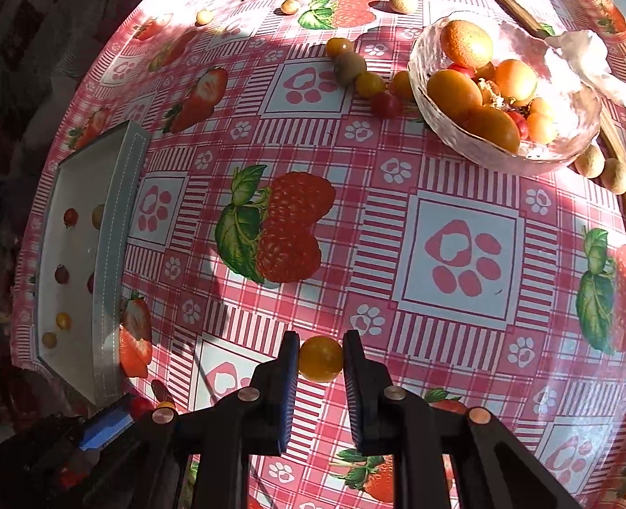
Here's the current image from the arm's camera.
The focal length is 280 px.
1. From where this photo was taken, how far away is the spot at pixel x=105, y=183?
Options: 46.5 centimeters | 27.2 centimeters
27.2 centimeters
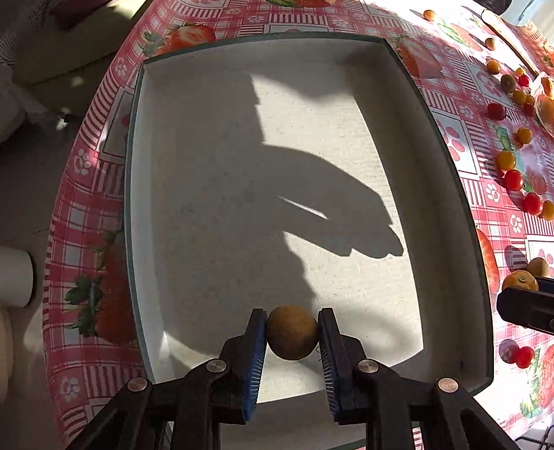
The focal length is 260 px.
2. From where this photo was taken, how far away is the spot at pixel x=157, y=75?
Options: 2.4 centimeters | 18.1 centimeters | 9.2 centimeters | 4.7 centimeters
18.1 centimeters
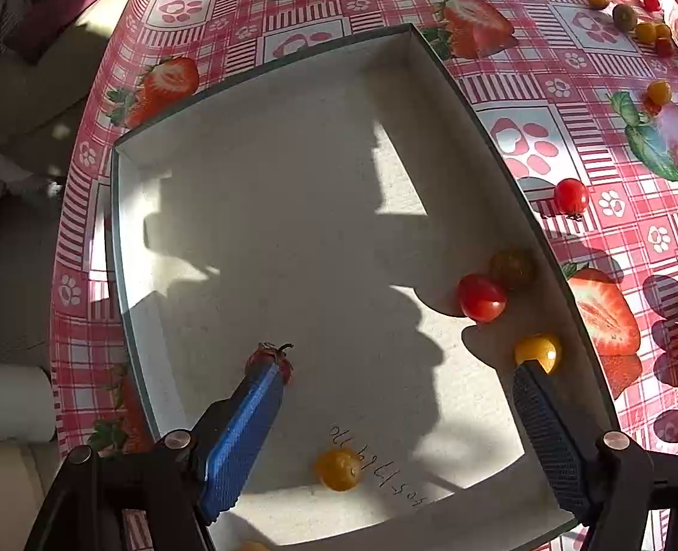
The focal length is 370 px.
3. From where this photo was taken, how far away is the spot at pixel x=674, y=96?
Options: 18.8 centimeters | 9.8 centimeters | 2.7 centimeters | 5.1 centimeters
18.8 centimeters
